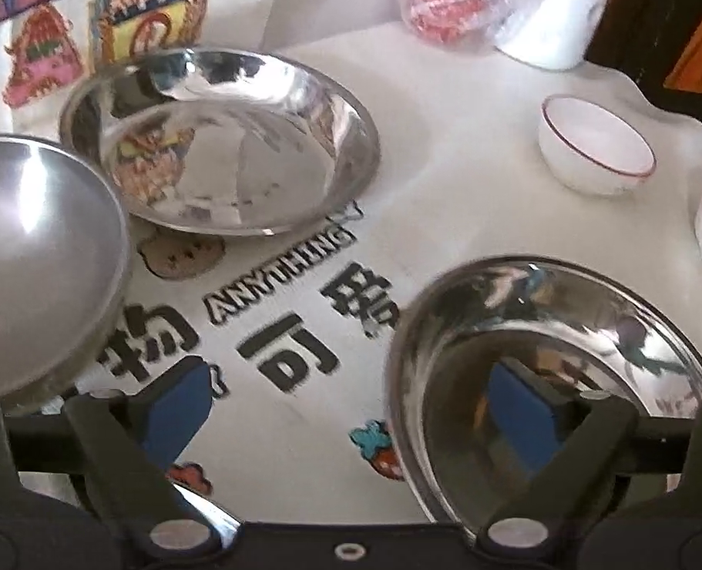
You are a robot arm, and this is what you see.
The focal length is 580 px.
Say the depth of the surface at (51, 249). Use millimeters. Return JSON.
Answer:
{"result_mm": 204}
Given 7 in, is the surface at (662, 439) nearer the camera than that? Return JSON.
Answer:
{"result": true}
